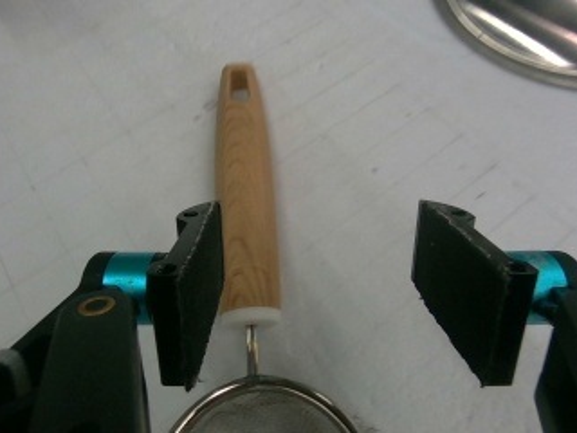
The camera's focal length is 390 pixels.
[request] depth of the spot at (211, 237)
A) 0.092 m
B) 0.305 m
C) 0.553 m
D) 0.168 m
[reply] A)
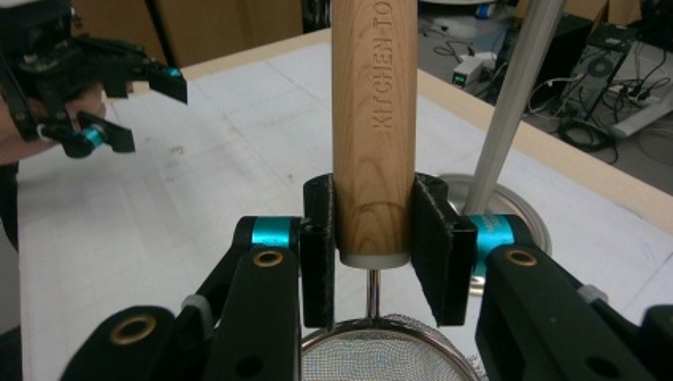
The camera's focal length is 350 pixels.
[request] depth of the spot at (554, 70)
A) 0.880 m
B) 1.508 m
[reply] B)
